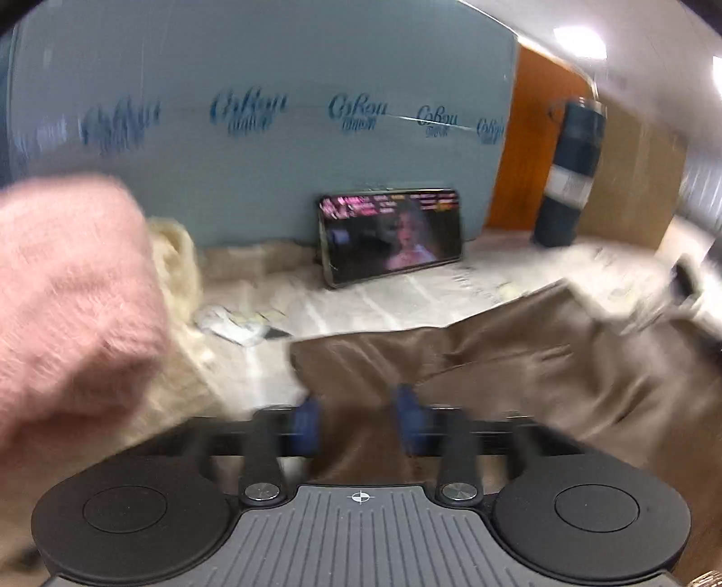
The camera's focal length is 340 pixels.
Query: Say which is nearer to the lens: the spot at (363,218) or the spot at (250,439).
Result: The spot at (250,439)
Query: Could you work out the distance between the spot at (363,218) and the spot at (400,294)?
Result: 7.2 centimetres
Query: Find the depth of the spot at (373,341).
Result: 18.1 centimetres
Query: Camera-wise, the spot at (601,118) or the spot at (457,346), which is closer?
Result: The spot at (457,346)
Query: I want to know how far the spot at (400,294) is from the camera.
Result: 27.5 centimetres
